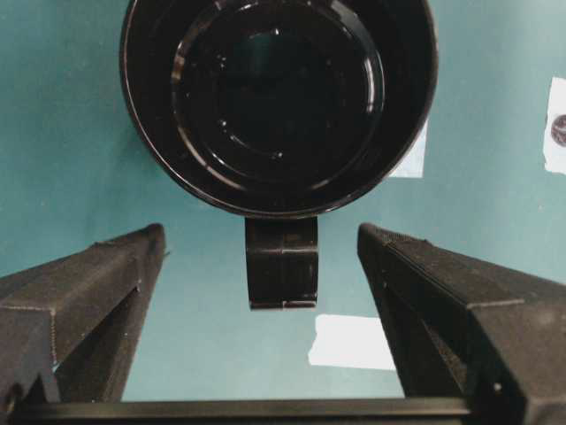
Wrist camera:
1. Which of the surface at (447, 31) or the surface at (312, 275) is the shorter distance from the camera?
The surface at (312, 275)
2. what is distance of the surface at (40, 32) to the camera
No need to be exact. Write numbers in words.
Nineteen centimetres
3. Of the two, the surface at (306, 301) and the surface at (211, 356), which is closest to the camera?
The surface at (306, 301)
4. Estimate how far from the lens the surface at (468, 294) is. No need to be exact. Write numbers in words.
Nine centimetres
5. I'd like to know the distance between the surface at (211, 356) and the surface at (306, 301). No need to be exact. Write numbers in words.
Eight centimetres
6. How far does the surface at (206, 185) lie from the point of view of this shot? No need to be exact. Write numbers in words.
Fourteen centimetres
7. Could you tell me how far apart the surface at (447, 31) and the surface at (468, 294) really are? No need to be exact. Write numbers in words.
Twelve centimetres
